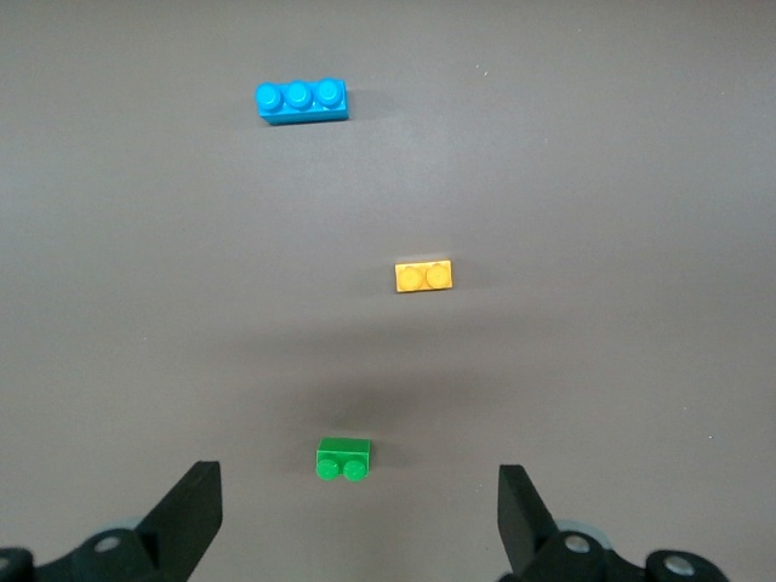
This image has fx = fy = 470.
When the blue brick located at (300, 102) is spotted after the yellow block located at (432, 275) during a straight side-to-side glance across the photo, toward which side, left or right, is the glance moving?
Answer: left
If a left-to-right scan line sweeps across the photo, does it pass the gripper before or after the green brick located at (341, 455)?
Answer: after
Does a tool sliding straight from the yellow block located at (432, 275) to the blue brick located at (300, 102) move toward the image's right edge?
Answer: no
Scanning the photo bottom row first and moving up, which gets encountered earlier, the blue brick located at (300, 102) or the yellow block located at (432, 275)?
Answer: the yellow block
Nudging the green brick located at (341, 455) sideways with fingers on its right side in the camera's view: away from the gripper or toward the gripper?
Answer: away from the gripper
